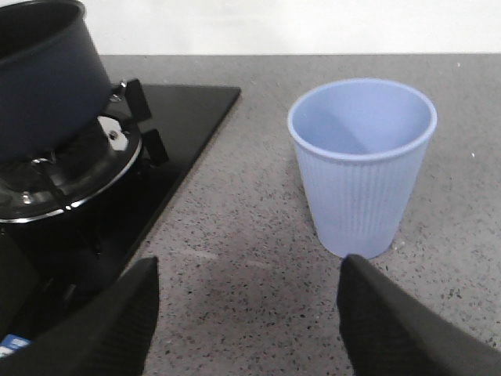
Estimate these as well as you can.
I'm wondering whether the pale blue ribbed cup at pixel (x=361, y=131) is less wide than 15 centimeters. Yes or no?
=> Yes
Report the longest visible dimension of the pale blue ribbed cup at pixel (x=361, y=131). Give it in cm.
=> My estimate is 11.5 centimeters.
